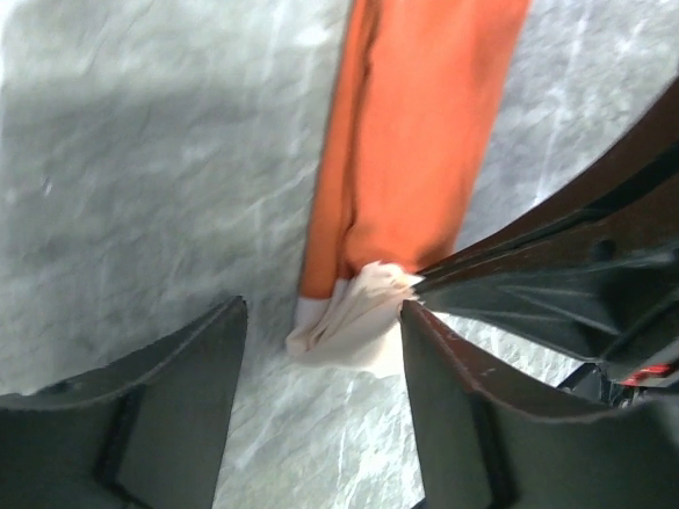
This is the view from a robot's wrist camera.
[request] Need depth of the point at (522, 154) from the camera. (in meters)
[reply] 0.252
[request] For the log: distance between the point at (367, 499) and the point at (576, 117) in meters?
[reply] 0.255
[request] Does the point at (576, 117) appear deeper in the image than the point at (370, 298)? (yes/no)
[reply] yes
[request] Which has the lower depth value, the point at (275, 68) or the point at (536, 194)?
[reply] point at (275, 68)
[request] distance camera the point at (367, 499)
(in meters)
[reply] 0.227
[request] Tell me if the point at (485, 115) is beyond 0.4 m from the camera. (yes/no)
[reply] no
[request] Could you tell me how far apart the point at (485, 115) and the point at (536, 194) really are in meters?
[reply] 0.087
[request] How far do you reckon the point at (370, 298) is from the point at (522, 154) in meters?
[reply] 0.137
